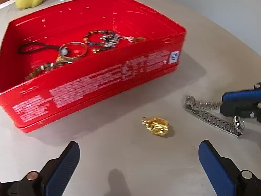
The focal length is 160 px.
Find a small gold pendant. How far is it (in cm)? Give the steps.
Location: (157, 125)
Edge pixels: (142, 123), (169, 128)
Size in the image = √((169 - 142)² + (128 - 123)²) = 27 px
Physical size ≈ 3.1 cm
Distance from the camera = focal length · physical size / size in the image = 160 · 3.1 / 27 = 18.4 cm
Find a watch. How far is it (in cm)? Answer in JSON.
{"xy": [209, 115], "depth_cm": 19.2}
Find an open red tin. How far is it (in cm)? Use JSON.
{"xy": [97, 81], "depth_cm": 16.7}
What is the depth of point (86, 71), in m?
0.149
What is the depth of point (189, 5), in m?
1.096
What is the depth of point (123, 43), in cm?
28.1
